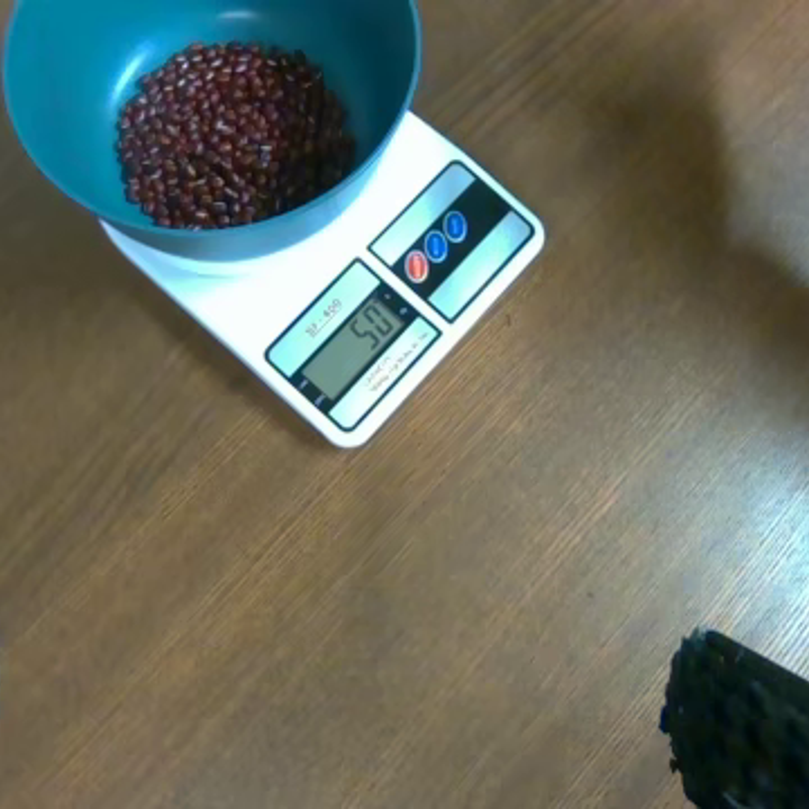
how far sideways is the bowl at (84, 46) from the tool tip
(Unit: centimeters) 12 centimeters left.
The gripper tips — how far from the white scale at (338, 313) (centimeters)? 27 centimeters.
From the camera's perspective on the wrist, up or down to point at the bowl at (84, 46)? Up.
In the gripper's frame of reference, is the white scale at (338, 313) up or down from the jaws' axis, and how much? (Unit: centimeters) 4 centimeters down.
